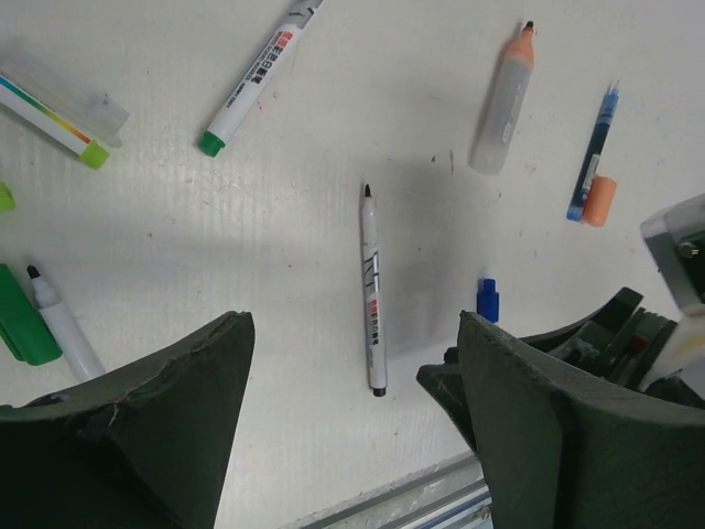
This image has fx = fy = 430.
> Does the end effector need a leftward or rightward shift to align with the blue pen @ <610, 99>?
right
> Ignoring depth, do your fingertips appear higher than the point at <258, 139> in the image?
no
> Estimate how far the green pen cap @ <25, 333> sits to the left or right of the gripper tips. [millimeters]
left 126mm
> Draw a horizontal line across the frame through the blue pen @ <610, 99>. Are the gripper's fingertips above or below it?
below
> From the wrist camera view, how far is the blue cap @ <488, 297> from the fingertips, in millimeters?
197mm
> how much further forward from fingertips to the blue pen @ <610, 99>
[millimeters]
265mm
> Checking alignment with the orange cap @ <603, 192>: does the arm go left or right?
right
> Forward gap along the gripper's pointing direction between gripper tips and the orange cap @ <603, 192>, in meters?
0.206m
